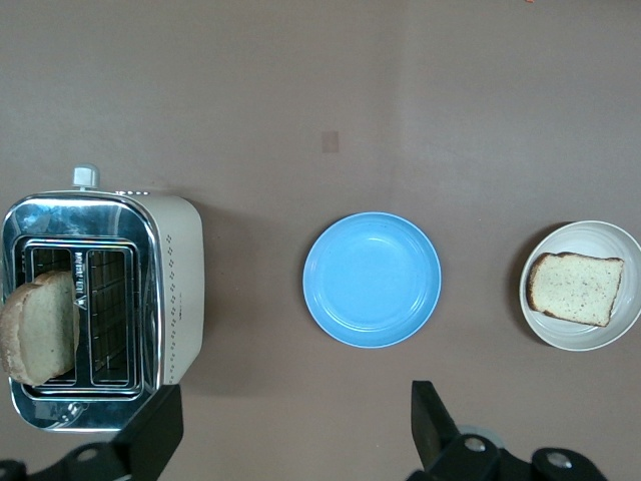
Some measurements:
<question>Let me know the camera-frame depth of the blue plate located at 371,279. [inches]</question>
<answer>22.4 inches, roughly.</answer>
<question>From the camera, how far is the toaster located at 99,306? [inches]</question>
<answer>The toaster located at 99,306 sits about 15.5 inches away.</answer>
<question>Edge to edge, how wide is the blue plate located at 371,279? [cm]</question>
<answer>About 20.0 centimetres across.</answer>
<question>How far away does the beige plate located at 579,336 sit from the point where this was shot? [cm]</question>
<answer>58.7 centimetres from the camera.</answer>
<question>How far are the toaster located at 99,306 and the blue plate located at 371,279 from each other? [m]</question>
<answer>I get 0.346 metres.</answer>
